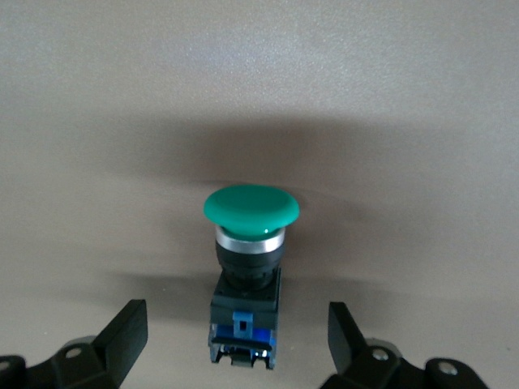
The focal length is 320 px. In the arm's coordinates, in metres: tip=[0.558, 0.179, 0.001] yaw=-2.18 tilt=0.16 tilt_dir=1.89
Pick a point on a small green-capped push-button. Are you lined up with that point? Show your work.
Small green-capped push-button: at (251, 211)
Spot straight below the gripper: (240, 309)
Offset right in the picture ≈ 0.010 m
Offset up in the picture ≈ 0.062 m
Picture right, in the arm's axes = (cos(yaw), sin(yaw)) = (cos(-2.18), sin(-2.18)) = (-0.572, -0.820)
Picture up, in the arm's axes = (-sin(yaw), cos(yaw)) = (0.820, -0.572)
Move = offset right × picture right + offset up × picture up = 0.010 × (-0.572, -0.820) + 0.062 × (0.820, -0.572) = (0.045, -0.044) m
Target = tip + move = (0.558, 0.179) + (0.045, -0.044) = (0.603, 0.135) m
Distance to move = √(0.045² + (-0.044)²) = 0.063 m
Lined up (within 0.02 m)? 0.063 ≥ 0.02, so no
